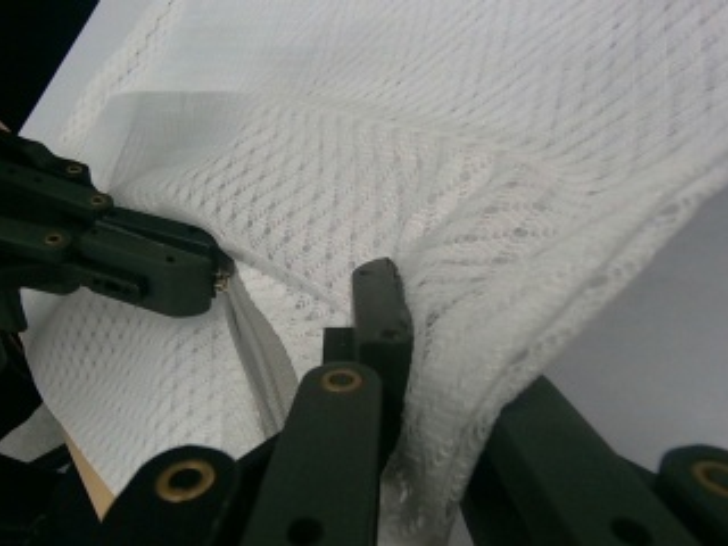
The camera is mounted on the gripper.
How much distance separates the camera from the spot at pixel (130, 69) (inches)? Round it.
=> Looks like 13in.
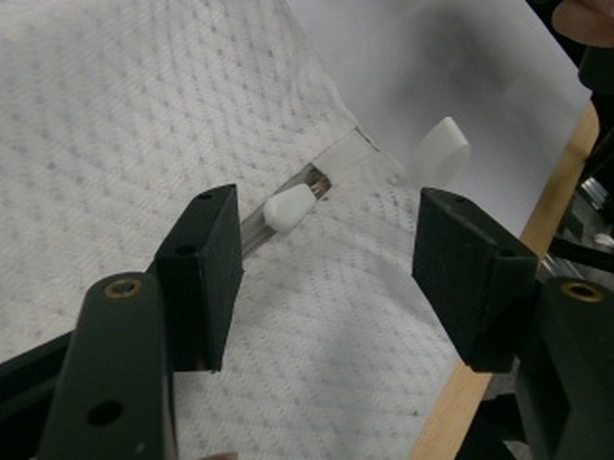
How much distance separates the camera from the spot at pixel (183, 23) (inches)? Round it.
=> Looks like 5in.
